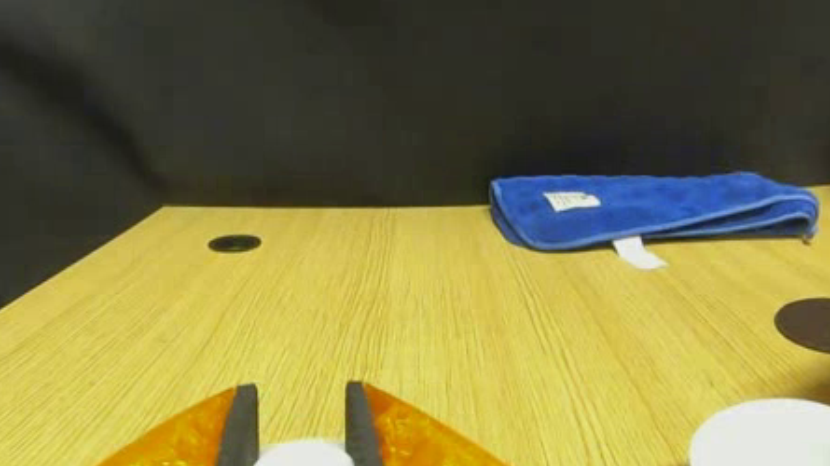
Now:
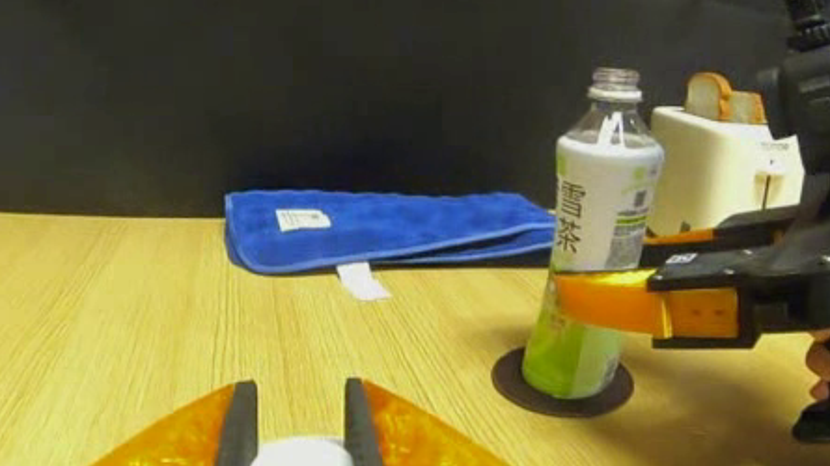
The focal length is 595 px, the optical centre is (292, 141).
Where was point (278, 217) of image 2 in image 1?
[548, 199]
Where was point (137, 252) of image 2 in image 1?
[420, 238]
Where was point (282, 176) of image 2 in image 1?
[537, 163]
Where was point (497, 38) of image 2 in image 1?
[732, 24]
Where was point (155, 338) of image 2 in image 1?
[473, 312]
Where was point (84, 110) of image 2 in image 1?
[358, 105]
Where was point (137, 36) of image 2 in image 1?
[408, 32]
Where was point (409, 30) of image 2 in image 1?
[658, 20]
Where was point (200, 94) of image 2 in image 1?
[471, 86]
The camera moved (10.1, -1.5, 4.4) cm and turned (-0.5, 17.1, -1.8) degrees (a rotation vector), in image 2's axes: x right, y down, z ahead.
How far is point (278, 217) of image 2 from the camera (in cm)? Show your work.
Same point in image 1: (548, 199)
Lens distortion: too large to triangulate
Depth by eye ≈ 61.2 cm
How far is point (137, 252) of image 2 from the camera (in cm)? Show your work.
Same point in image 1: (420, 238)
Lens distortion: too large to triangulate
Depth by eye ≈ 57.3 cm
